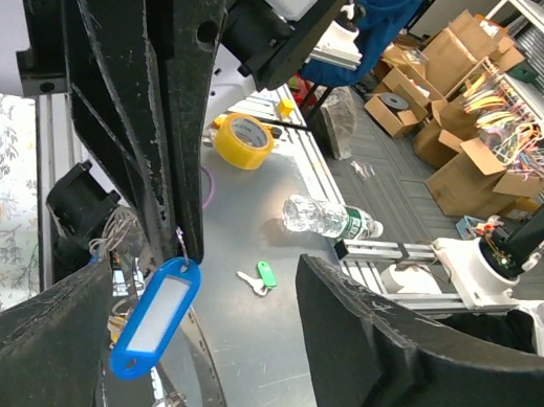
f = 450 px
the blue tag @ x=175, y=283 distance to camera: 15.8 cm
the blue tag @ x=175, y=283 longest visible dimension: 4.8 cm
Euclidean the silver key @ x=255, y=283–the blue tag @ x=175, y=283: 54.6 cm
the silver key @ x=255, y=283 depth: 69.1 cm
